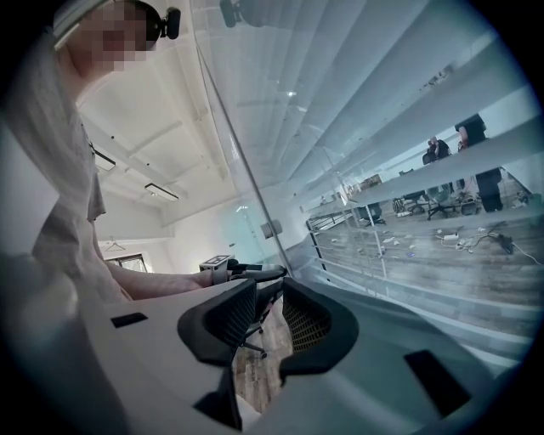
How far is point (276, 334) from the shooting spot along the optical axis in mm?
1201

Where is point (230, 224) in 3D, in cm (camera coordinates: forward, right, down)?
(440.0, -143.1, 31.5)

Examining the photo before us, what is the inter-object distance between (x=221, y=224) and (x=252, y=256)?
1.556 metres

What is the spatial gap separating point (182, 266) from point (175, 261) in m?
0.329

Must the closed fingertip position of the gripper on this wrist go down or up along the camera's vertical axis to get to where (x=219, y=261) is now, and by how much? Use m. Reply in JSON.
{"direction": "down", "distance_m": 0.049}

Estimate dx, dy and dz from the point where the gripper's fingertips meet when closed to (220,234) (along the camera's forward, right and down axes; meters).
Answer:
(4.167, -1.762, 0.613)

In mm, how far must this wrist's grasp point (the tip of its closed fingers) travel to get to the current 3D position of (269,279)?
140

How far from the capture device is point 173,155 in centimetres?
245.4

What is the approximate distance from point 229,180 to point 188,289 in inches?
194.99

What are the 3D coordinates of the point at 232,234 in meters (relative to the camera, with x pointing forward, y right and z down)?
(4.331, -1.352, 0.665)

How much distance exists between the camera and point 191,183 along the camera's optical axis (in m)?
3.984

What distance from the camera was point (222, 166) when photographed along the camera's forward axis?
389.6cm

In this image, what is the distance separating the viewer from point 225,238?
4275mm

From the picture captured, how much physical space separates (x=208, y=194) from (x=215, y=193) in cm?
26.5

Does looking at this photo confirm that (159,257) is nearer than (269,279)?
No

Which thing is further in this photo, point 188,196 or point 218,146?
point 188,196

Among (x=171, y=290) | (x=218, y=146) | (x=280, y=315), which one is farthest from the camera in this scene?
(x=218, y=146)

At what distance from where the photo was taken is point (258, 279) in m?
0.225

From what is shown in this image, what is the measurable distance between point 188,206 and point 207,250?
5.922 feet

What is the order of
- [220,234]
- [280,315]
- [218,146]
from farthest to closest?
[220,234] > [218,146] > [280,315]

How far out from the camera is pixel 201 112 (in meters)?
1.803

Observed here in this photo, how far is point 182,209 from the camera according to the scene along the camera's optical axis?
13.923 feet

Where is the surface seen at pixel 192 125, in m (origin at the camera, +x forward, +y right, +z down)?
(1.867, -1.459, -1.677)

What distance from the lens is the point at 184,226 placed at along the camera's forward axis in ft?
13.622

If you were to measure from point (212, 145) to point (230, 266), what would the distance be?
137.11 inches
